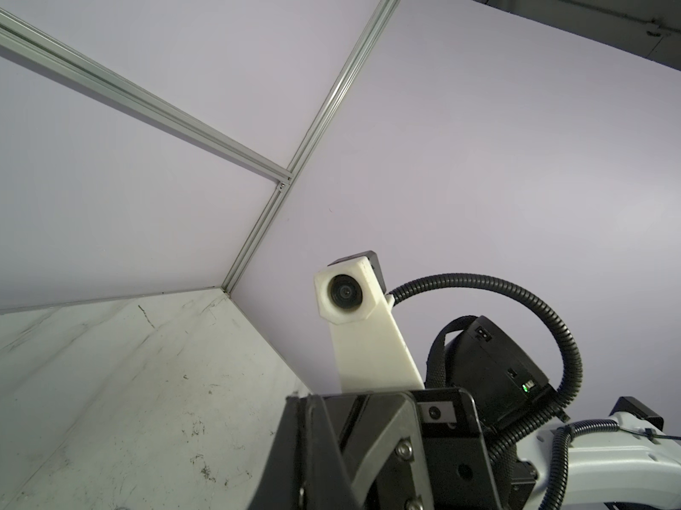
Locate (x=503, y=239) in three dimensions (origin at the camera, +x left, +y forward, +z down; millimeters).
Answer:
(-353, 682, -33)

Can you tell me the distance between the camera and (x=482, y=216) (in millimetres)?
694

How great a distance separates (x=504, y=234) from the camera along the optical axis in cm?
68.1

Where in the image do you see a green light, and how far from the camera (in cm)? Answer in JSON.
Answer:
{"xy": [526, 388], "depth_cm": 20.3}

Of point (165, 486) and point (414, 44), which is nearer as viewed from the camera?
point (165, 486)

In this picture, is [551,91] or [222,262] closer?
[551,91]

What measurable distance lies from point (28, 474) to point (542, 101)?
3.347 feet

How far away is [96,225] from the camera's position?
470 millimetres

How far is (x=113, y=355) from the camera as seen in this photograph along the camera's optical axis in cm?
46.9

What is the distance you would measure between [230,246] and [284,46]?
502mm

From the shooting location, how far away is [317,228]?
82.2 centimetres

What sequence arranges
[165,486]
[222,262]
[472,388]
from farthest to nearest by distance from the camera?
[222,262] > [165,486] > [472,388]

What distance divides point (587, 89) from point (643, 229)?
0.902 feet

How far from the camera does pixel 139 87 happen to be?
0.39m

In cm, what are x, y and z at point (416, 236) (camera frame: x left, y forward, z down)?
(-18.2, 73.9, -4.5)

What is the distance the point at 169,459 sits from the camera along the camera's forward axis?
0.41 metres

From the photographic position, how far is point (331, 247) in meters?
0.81

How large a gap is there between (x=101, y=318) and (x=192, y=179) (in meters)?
0.32
